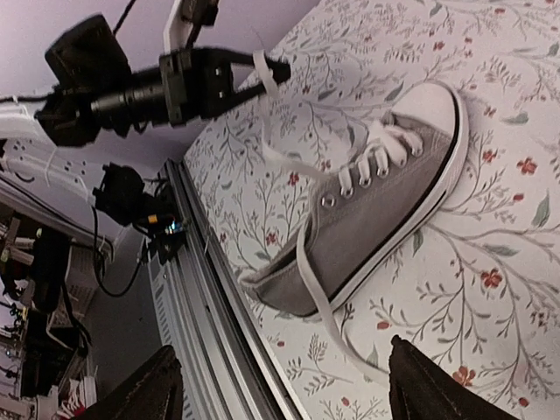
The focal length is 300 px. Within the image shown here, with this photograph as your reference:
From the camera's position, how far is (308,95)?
41.8 cm

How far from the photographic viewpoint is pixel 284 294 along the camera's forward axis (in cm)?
22.3

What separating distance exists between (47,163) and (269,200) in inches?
14.42

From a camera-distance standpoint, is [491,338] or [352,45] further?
[352,45]

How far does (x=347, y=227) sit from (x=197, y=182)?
1.244ft

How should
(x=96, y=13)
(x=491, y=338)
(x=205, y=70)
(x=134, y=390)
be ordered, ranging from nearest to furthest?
(x=134, y=390) < (x=491, y=338) < (x=205, y=70) < (x=96, y=13)

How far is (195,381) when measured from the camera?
31.1 centimetres

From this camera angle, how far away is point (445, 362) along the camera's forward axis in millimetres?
169

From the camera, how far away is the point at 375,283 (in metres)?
0.235

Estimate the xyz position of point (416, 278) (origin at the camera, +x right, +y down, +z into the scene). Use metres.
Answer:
(0.106, 0.055, 0.212)

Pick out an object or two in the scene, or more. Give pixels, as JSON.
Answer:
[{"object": "white lace", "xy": [289, 164]}]

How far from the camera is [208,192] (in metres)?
0.486

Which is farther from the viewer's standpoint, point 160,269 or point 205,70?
point 160,269

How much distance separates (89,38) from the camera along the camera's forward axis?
0.192 meters

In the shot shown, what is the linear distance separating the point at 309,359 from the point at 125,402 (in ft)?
0.699

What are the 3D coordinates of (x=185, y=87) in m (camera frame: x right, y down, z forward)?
(-0.080, -0.101, 0.226)

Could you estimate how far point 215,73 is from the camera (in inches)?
9.27

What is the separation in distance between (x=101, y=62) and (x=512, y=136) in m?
0.366
